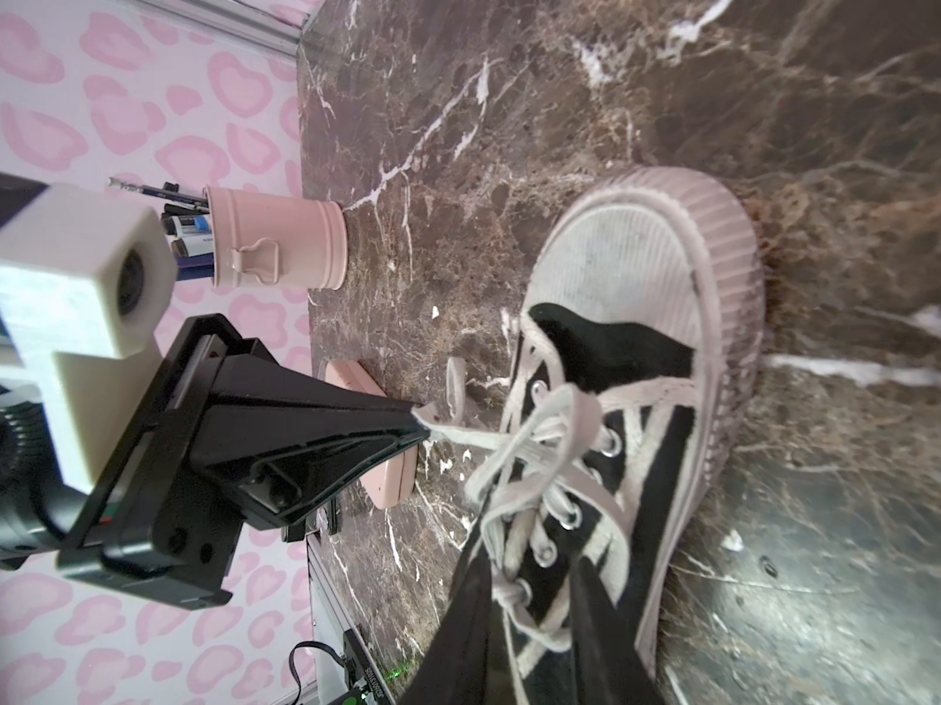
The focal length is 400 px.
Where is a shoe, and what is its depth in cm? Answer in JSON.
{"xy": [634, 363], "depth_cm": 12.7}
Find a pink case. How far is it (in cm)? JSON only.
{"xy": [387, 483], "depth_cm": 32.5}
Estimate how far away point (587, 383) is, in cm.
14.5
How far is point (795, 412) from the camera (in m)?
0.128
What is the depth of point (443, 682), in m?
0.060
